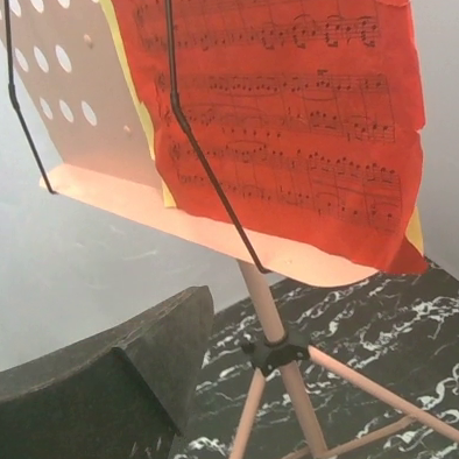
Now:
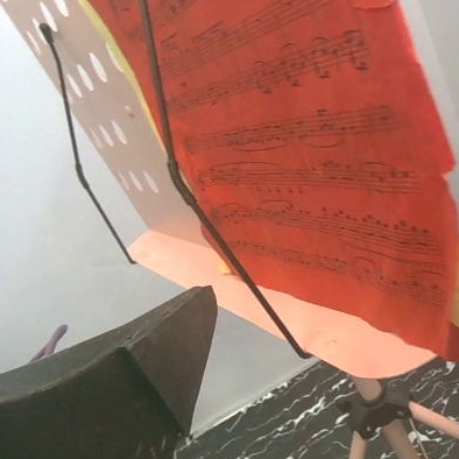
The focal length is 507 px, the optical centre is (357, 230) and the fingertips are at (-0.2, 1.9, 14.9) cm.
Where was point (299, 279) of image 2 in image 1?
[255, 211]
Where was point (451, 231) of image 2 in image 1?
[414, 172]
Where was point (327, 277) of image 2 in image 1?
[286, 210]
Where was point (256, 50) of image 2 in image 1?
[270, 13]
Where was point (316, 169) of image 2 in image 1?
[301, 117]
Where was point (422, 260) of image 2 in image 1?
[384, 194]
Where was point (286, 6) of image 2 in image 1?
out of view
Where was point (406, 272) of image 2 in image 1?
[368, 204]
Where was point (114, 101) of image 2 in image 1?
[69, 28]
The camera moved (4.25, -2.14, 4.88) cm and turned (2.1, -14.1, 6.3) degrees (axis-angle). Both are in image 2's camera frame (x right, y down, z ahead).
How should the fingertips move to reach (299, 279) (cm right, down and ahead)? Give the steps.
Match in image 1: (255, 211)
Lens distortion: small
Without the rotation = (255, 211) rotated by (-2.1, 14.1, -6.3) degrees = (380, 234)
Parallax in x = 380 − 299 = 81 px
Pixels from centre = 380 − 357 = 23 px
Depth = (focal length × move right − pixels from centre × move ahead) ÷ parallax = (507 × 4.25 − 23 × 4.88) ÷ 81 = (2154.75 − 112.24) ÷ 81 = 2042.51 ÷ 81 = 25.2 cm
Right of the camera = (x − centre x) × depth ÷ focal length = (299 − 357) × 25.2 ÷ 507 = -2.9 cm
Down from the camera = (y − centre y) × depth ÷ focal length = (279 − 230) × 25.2 ÷ 507 = 2.4 cm
From the fingertips = (right, down, depth) − fingertips = (-2.9, 2.4, 25.2) − (-0.2, 1.9, 14.9) = (-2.7, 0.5, 10.3) cm
Between the fingers? no
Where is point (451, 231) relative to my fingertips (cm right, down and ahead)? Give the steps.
Match in image 1: (414, 172)
Lens distortion: small
Without the rotation = (414, 172) rotated by (-2.1, 14.1, -6.3) degrees = (540, 175)
Parallax in x = 540 − 451 = 89 px
Pixels from centre = 540 − 357 = 183 px
Depth = (focal length × move right − pixels from centre × move ahead) ÷ parallax = (507 × 4.25 − 183 × 4.88) ÷ 89 = (2154.75 − 893.04) ÷ 89 = 1261.71 ÷ 89 = 14.2 cm
Right of the camera = (x − centre x) × depth ÷ focal length = (451 − 357) × 14.2 ÷ 507 = 2.6 cm
Down from the camera = (y − centre y) × depth ÷ focal length = (231 − 230) × 14.2 ÷ 507 = 0.0 cm
From the fingertips = (right, down, depth) − fingertips = (2.6, 0.0, 14.2) − (-0.2, 1.9, 14.9) = (2.8, -1.9, -0.7) cm
Between the fingers? maybe
